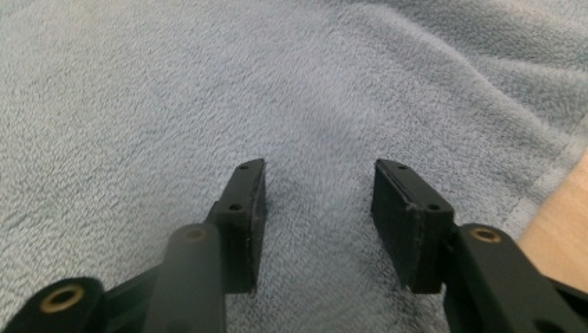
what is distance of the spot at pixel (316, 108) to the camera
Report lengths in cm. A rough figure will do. 15 centimetres
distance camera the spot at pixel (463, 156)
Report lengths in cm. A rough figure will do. 12 centimetres
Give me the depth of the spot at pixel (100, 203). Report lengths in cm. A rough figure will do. 13 centimetres
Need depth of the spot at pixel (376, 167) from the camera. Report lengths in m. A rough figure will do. 0.10 metres
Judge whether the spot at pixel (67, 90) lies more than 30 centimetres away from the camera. nope
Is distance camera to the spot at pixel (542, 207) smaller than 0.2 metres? yep
